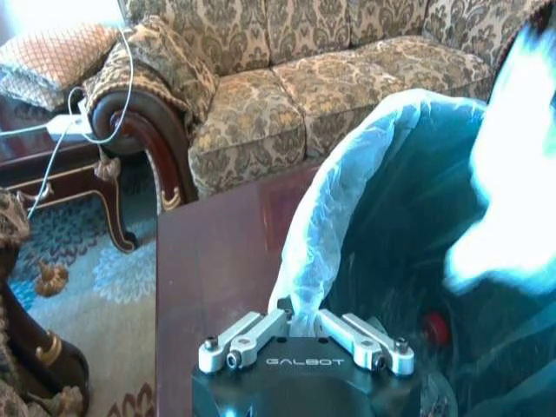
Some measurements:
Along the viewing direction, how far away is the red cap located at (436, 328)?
30.7 centimetres
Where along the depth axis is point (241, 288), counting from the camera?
64.6 centimetres
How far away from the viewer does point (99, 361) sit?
113.0 centimetres
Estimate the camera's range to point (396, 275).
31.5 centimetres
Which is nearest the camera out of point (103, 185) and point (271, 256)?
point (271, 256)
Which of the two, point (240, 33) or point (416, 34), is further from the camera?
point (416, 34)
